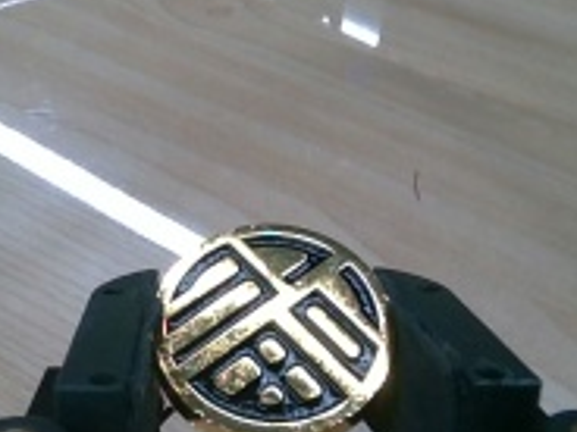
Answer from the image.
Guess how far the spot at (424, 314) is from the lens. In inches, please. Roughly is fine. 3
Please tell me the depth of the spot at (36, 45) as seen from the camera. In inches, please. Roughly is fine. 9
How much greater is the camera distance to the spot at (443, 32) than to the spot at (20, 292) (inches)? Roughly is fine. 3
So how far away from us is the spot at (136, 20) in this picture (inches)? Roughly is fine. 9
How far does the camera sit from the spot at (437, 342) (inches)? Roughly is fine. 3
